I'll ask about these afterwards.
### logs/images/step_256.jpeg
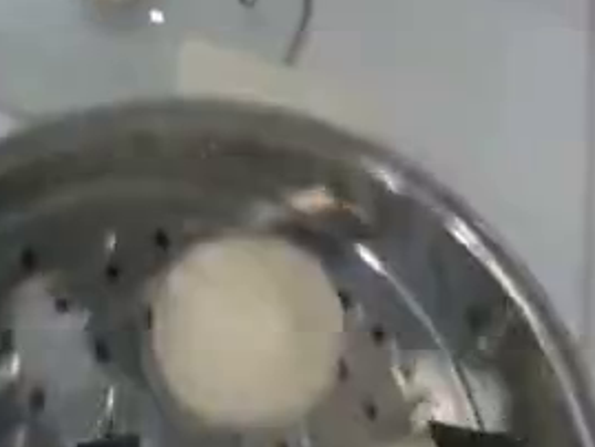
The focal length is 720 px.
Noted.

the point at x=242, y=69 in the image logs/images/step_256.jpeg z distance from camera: 27.5 cm
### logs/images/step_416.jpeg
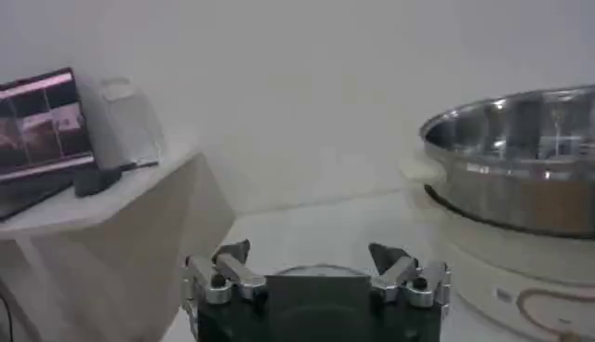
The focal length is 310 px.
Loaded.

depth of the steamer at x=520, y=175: 27.0 cm
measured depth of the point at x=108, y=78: 76.4 cm
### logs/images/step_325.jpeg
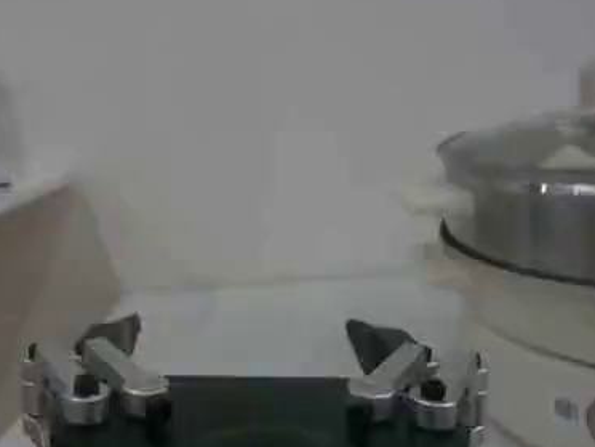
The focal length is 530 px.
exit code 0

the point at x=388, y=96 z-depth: 75.3 cm
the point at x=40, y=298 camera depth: 85.6 cm
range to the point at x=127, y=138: 78.1 cm
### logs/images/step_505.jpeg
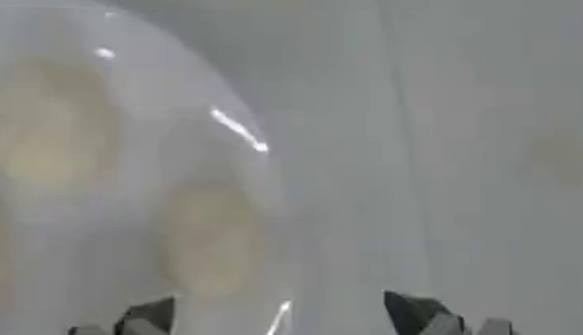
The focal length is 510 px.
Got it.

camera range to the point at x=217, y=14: 42.9 cm
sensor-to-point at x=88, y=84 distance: 32.8 cm
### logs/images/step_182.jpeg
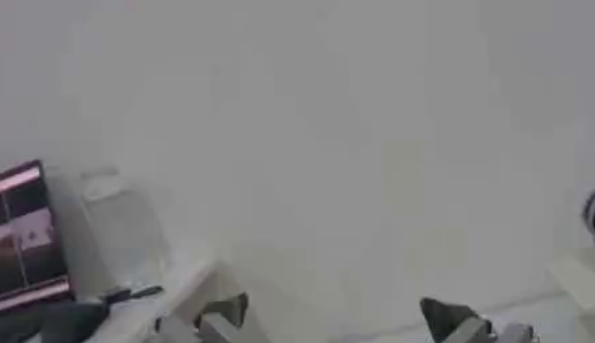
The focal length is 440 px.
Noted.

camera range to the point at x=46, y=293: 78.2 cm
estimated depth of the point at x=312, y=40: 67.0 cm
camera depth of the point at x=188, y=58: 72.0 cm
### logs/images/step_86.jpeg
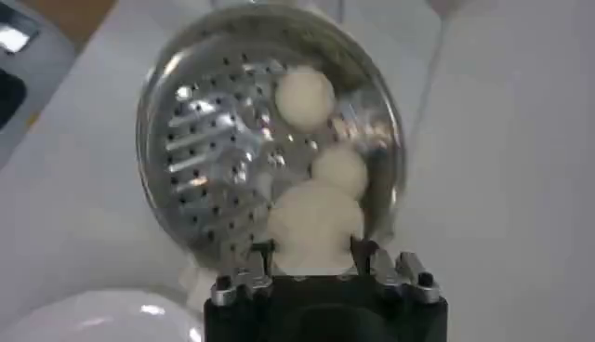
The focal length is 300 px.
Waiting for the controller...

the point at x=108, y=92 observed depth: 44.0 cm
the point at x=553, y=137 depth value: 42.4 cm
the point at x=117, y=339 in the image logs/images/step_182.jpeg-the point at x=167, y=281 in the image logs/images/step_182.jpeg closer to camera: The point at x=117, y=339 in the image logs/images/step_182.jpeg
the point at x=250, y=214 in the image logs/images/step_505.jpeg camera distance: 38.0 cm
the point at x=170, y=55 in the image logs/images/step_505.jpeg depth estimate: 35.7 cm
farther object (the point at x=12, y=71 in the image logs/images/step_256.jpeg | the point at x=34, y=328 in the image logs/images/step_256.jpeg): The point at x=12, y=71 in the image logs/images/step_256.jpeg
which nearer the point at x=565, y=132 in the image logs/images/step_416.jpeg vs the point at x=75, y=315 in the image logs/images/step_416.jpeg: The point at x=565, y=132 in the image logs/images/step_416.jpeg
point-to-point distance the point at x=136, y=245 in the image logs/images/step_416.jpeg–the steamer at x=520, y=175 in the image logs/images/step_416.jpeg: 98.9 cm
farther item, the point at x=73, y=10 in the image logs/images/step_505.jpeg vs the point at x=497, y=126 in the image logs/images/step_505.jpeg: The point at x=497, y=126 in the image logs/images/step_505.jpeg
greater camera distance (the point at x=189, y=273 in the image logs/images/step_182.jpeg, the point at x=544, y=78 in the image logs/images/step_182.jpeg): The point at x=189, y=273 in the image logs/images/step_182.jpeg
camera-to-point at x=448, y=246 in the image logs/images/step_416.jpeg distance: 40.5 cm
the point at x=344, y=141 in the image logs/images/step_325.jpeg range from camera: 77.1 cm
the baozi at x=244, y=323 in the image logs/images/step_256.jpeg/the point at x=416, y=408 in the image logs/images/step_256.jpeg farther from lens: The point at x=416, y=408 in the image logs/images/step_256.jpeg
